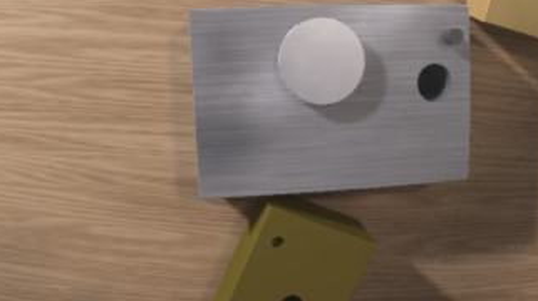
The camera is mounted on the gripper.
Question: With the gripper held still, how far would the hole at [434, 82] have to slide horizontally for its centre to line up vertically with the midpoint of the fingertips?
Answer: 12 centimeters

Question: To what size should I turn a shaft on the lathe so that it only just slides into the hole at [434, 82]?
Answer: 2 centimeters

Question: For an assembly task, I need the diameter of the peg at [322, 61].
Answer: 4 centimeters

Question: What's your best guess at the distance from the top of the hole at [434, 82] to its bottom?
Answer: 3 centimeters

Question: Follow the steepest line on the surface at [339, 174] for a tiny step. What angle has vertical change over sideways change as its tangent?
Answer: 0°

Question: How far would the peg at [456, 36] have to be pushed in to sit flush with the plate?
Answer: 1 centimeter

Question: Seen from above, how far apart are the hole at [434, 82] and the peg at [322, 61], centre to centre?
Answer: 6 centimeters

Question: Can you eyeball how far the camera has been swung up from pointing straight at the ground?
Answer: 12°

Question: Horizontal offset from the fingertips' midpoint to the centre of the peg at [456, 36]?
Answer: 13 centimeters

